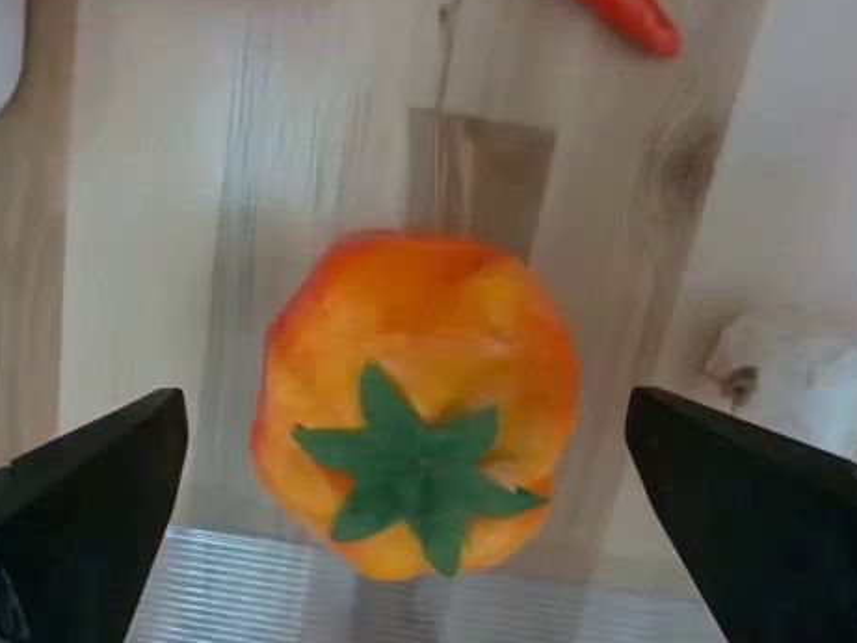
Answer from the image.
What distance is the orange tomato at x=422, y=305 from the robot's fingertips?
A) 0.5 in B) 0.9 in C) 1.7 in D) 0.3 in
B) 0.9 in
